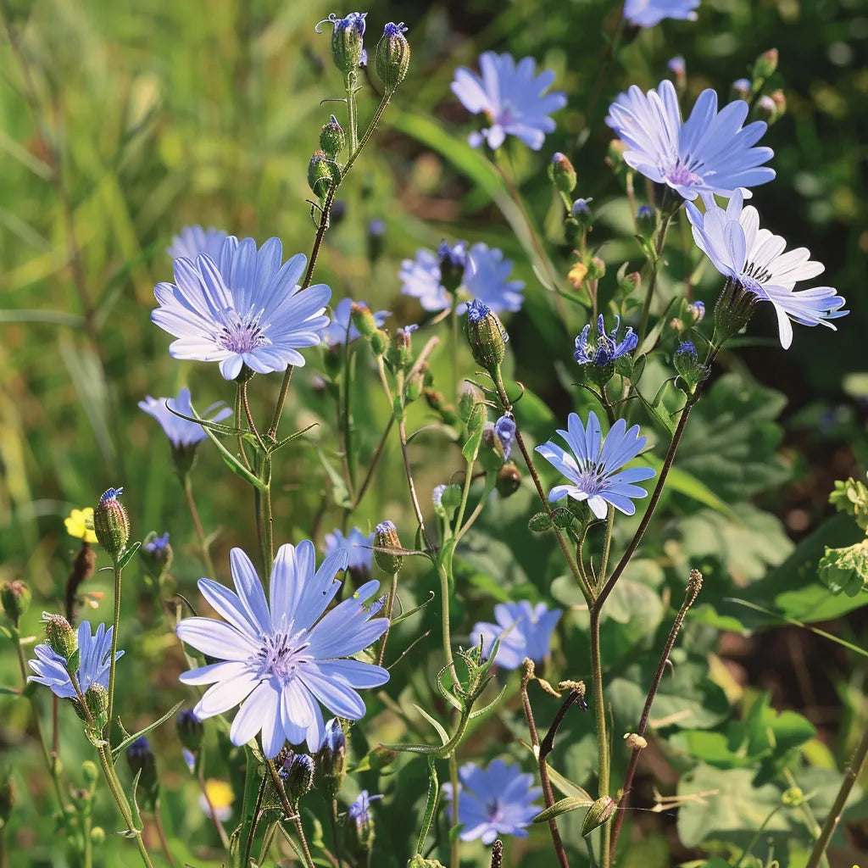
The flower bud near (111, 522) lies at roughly 0.29 metres from the camera.
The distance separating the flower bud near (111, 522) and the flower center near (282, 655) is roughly 0.04 metres.
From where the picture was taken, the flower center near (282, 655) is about 0.29 metres away.
